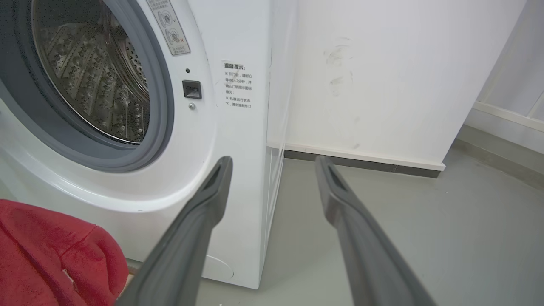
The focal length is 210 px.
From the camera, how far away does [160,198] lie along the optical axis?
0.383 m

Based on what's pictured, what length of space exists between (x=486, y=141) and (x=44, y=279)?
1.687 meters

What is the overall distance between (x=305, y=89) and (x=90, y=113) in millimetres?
667

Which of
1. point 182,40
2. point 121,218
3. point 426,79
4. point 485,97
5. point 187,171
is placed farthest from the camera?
point 485,97

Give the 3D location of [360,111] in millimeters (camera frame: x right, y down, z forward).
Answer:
(351, -153, 818)

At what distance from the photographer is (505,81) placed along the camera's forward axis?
3.397 feet

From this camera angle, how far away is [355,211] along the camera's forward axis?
0.077 metres

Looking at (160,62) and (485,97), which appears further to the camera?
(485,97)

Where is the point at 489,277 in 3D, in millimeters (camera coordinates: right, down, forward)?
(600, 351, 535)

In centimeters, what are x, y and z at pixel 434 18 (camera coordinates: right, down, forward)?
(51.0, -41.1, 63.0)

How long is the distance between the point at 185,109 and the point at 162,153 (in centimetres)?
9.5

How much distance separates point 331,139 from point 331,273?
0.525 meters

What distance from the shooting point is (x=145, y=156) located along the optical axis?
0.336 m

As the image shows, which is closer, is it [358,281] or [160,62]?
[358,281]

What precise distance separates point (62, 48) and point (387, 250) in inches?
25.04

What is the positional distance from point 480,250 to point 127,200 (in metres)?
0.970

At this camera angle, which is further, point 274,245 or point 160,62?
point 274,245

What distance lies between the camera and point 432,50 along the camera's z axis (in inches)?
26.59

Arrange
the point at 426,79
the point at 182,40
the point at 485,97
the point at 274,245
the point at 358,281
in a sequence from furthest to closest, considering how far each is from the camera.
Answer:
the point at 485,97
the point at 426,79
the point at 274,245
the point at 182,40
the point at 358,281

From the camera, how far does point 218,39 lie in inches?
8.21

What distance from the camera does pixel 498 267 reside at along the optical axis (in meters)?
0.561

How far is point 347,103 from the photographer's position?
0.814 m

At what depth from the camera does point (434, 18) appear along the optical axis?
63.1cm
